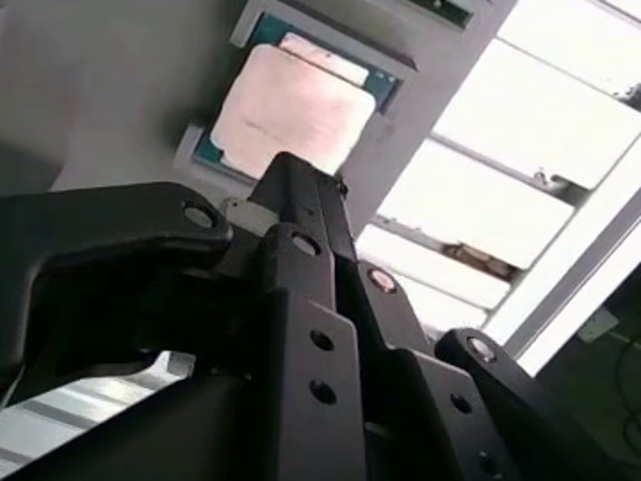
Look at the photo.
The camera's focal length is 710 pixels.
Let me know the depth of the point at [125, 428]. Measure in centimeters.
About 7.6 cm.
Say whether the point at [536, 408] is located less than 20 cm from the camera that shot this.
Yes.
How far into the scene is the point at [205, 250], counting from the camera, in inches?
About 4.4 in.
